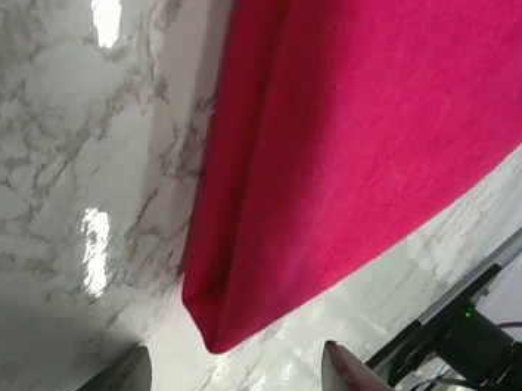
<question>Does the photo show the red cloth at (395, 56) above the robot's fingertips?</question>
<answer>yes</answer>
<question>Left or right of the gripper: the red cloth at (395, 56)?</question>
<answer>right</answer>
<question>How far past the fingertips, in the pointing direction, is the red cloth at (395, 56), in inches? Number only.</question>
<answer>1</answer>
